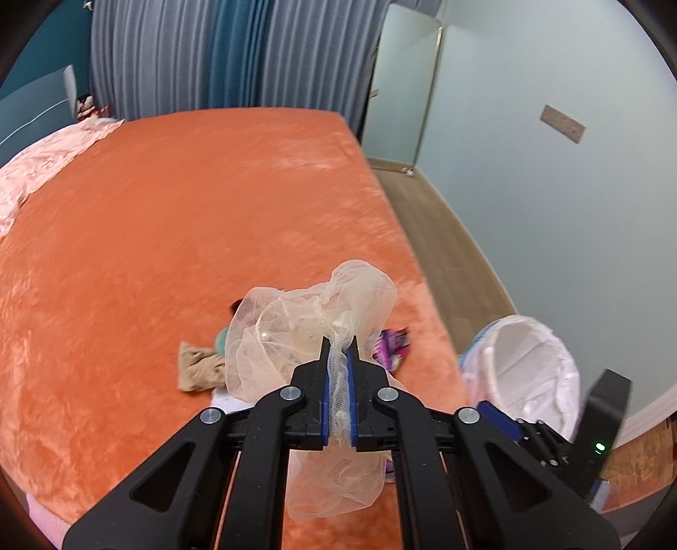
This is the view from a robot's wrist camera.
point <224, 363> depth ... 23.5 centimetres
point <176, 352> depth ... 28.6 centimetres
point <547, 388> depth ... 35.5 centimetres
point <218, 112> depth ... 107.8 centimetres
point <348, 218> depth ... 54.8 centimetres
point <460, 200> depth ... 147.9 centimetres
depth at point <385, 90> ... 160.4 centimetres
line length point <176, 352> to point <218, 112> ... 131.7 centimetres
